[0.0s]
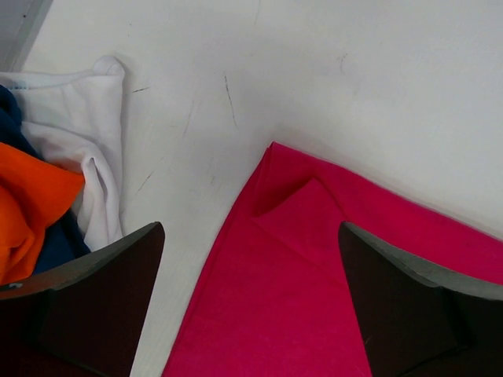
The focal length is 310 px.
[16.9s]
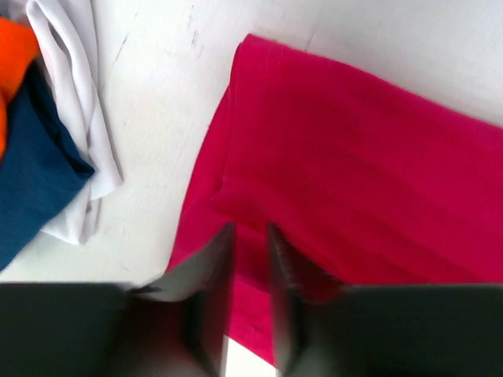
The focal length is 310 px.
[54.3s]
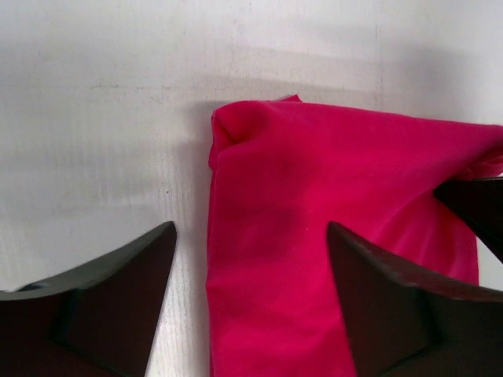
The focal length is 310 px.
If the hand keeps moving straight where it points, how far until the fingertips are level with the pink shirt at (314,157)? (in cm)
3.2 cm

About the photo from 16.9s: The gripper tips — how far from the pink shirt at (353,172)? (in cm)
6.9 cm

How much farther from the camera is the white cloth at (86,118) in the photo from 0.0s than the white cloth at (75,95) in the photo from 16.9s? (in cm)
3.6 cm

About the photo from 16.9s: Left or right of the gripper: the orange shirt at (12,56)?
left

